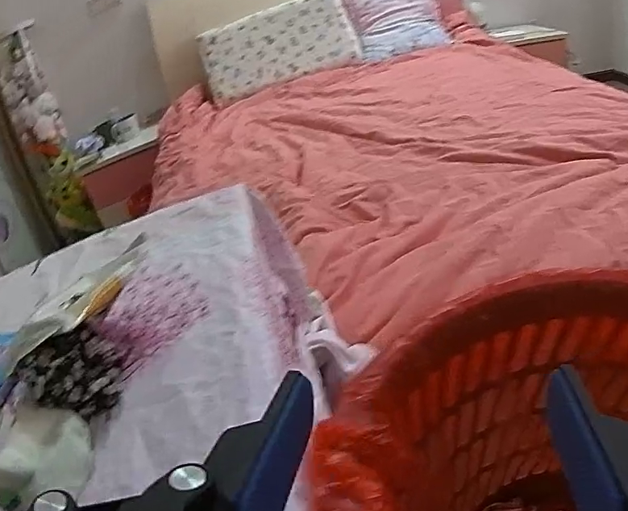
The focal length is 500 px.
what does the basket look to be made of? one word Plastic
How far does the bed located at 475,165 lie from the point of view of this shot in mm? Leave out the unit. 1029
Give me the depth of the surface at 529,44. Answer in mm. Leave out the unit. 2041
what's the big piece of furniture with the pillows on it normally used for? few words sleeping or resting
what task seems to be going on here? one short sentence The gripper seems to be tidying the bedroom, possibly putting laundry in or taking it out of a red basket.
